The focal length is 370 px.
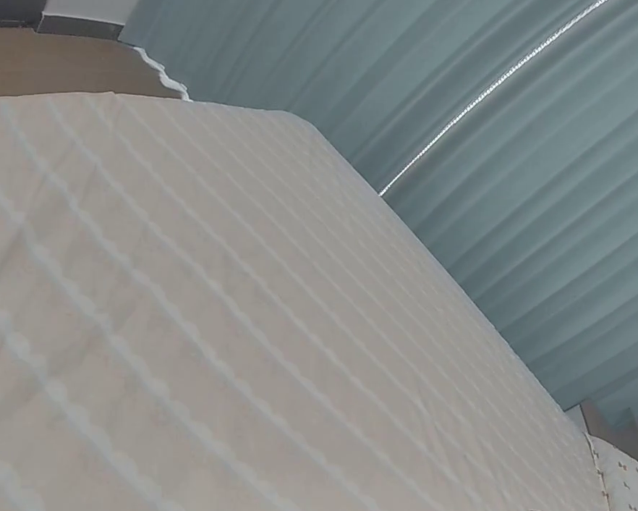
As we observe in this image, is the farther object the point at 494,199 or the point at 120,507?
the point at 494,199

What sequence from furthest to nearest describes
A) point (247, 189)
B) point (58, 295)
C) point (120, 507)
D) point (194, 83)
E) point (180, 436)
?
point (194, 83)
point (247, 189)
point (58, 295)
point (180, 436)
point (120, 507)

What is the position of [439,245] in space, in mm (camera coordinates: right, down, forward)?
(487, -56, 1514)

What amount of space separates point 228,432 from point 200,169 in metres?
0.470

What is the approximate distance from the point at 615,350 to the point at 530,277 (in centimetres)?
52.5

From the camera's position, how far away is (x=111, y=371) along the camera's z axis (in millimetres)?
325

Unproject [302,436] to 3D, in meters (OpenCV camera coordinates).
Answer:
(-0.025, 0.201, 0.395)

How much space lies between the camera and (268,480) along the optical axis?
1.082 ft

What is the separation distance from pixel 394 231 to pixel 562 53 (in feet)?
3.031

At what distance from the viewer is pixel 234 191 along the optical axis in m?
0.687

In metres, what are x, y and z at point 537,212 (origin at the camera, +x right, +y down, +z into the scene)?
(0.815, -0.205, 1.312)

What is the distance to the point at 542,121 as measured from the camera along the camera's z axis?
1233 millimetres

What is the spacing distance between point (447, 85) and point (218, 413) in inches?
55.31

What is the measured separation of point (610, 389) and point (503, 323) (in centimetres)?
62.8

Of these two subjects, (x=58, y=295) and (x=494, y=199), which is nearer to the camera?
(x=58, y=295)

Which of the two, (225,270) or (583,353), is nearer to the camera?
(225,270)

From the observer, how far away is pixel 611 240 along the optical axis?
47.07 inches

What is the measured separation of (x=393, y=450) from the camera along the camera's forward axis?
461mm

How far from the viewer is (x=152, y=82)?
6.031ft

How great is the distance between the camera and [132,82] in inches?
67.37

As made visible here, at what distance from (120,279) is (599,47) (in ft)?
5.136

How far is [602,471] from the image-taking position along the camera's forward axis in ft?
2.938

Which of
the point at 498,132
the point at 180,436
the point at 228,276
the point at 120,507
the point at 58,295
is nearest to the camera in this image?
the point at 120,507
